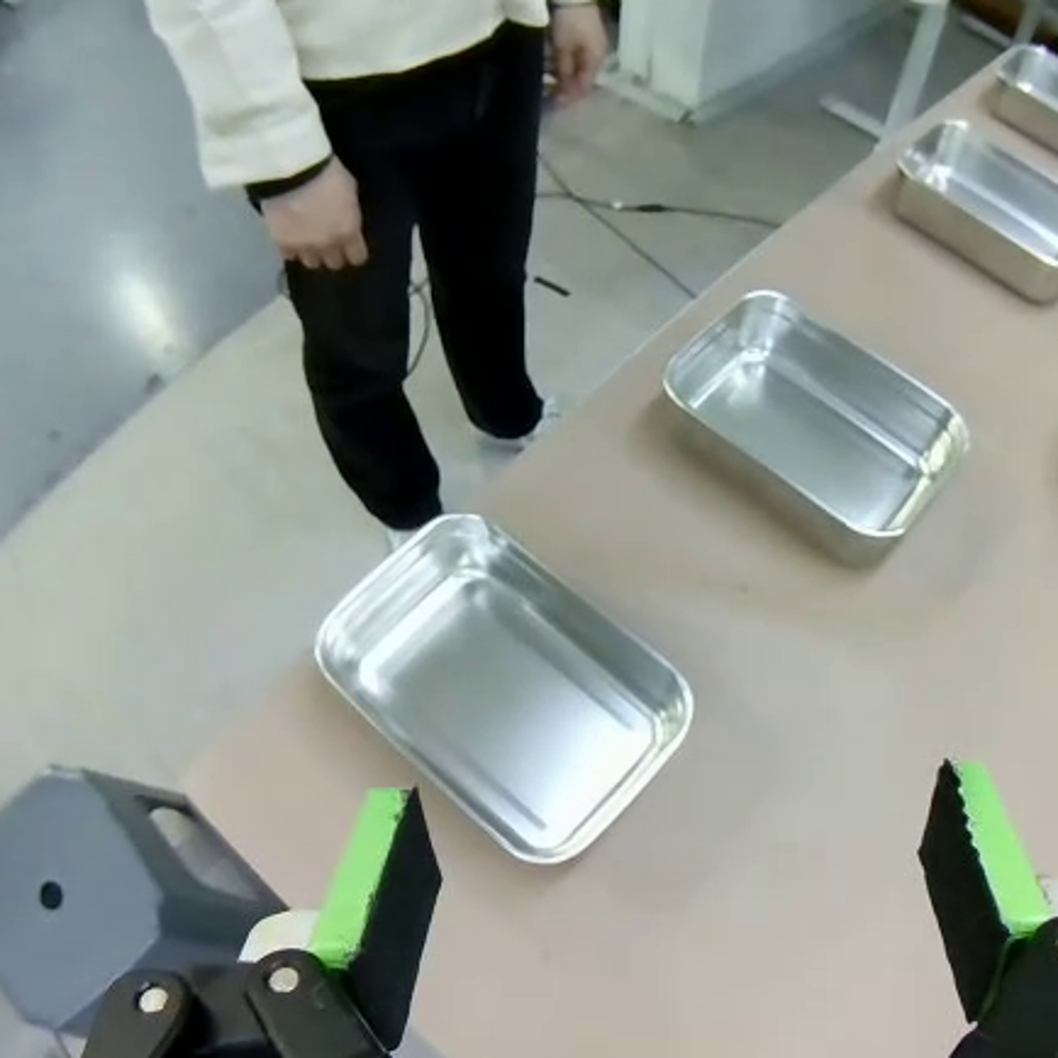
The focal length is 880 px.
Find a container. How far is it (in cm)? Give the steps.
Pixel: (820, 425)
Endpoints: (702, 333), (925, 506)
Size in pixels = √((925 − 702)² + (506 − 333)²) = 282 px
True size ≈ 18.8 cm
Distance from the camera = focal length × true size ÷ size in pixels = 880 × 18.8 ÷ 282 = 58.7 cm
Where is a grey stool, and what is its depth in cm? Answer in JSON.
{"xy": [79, 895], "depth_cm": 82.8}
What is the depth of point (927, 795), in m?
0.49
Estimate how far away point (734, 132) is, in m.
2.13
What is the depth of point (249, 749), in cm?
47.6
